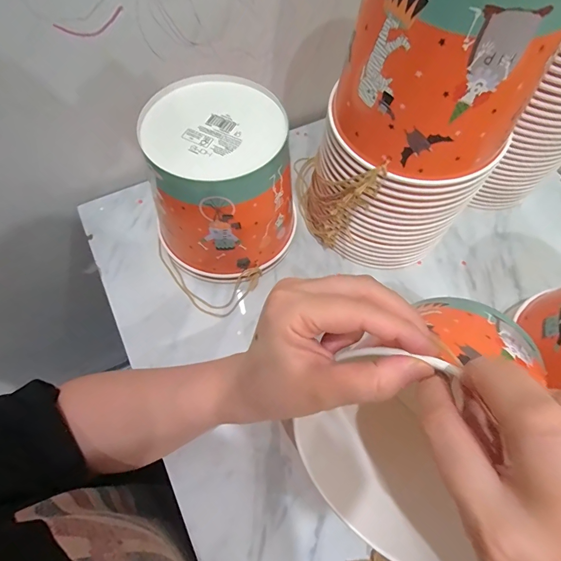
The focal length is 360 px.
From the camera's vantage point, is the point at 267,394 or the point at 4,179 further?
the point at 4,179

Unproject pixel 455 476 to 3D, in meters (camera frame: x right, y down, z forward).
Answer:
(0.073, 0.081, 0.150)

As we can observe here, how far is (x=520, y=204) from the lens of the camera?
1.542 ft

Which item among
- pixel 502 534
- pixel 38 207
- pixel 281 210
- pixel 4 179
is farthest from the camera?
pixel 38 207

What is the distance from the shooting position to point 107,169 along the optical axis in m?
0.45

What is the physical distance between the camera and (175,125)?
324 mm

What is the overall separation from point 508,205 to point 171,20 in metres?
0.44

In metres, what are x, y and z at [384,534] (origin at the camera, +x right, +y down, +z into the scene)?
(0.076, 0.186, 0.263)

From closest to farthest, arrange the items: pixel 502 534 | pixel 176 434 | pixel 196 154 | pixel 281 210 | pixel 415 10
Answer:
pixel 502 534 < pixel 415 10 < pixel 176 434 < pixel 196 154 < pixel 281 210

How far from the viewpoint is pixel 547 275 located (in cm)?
42.8

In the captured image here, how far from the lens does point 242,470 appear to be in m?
0.33

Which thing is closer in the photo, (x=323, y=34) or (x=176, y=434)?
(x=176, y=434)

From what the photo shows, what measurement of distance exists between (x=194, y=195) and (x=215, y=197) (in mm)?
17

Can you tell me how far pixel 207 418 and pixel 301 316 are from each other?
0.12 meters

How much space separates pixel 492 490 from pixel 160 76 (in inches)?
17.27

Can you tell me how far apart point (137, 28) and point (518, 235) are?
1.575 feet

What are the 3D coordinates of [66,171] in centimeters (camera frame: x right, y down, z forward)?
(-26.1, -13.2, 44.0)

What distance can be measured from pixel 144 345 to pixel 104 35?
299 mm

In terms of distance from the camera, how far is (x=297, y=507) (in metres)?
0.32

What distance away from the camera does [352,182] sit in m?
0.33

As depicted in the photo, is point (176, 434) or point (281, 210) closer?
point (176, 434)

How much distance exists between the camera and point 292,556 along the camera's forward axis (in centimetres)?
30.4

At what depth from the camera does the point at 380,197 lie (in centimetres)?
32.4
